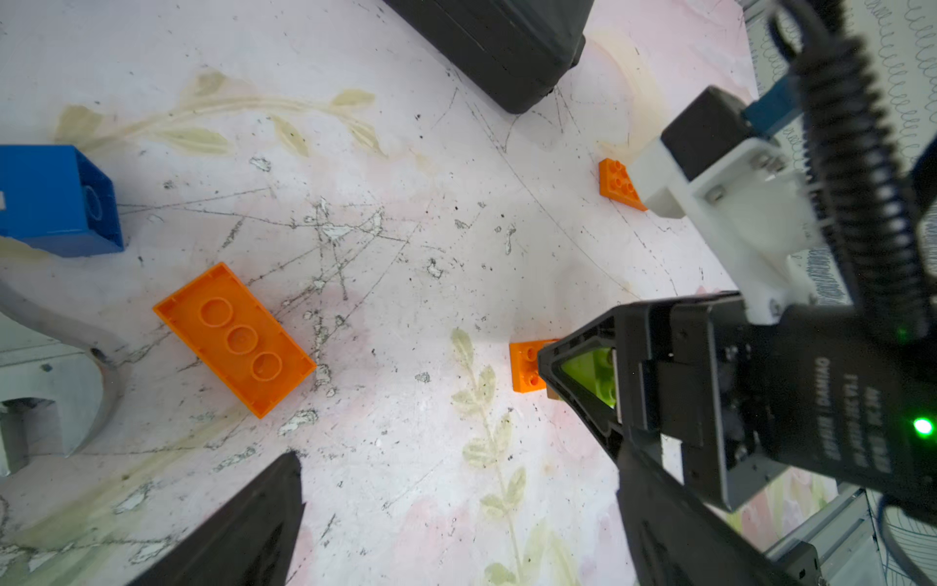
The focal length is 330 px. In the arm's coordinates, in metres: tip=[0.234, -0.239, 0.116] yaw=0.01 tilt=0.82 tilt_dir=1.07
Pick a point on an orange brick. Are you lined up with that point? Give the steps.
Orange brick: at (213, 312)
Spot straight below the gripper: (375, 420)
Gap right in the picture ≈ -0.078 m
Gap up in the picture ≈ 0.051 m
Picture right, in the arm's axes = (cos(yaw), sin(yaw)) = (cos(0.01), sin(0.01)) = (1.000, 0.010)
Picture up, in the arm's axes = (-sin(yaw), cos(yaw)) = (-0.010, 1.000)
Move = gap right · picture right + gap up · picture up = -0.078 · (1.000, 0.010) + 0.051 · (-0.010, 1.000) = (-0.079, 0.050) m
Target = tip + move = (0.234, -0.239) + (-0.079, 0.050) = (0.155, -0.189) m
Length of the move = √((-0.079)² + 0.050²) = 0.093 m
Lined up (within 0.02 m)? 0.093 ≥ 0.02, so no
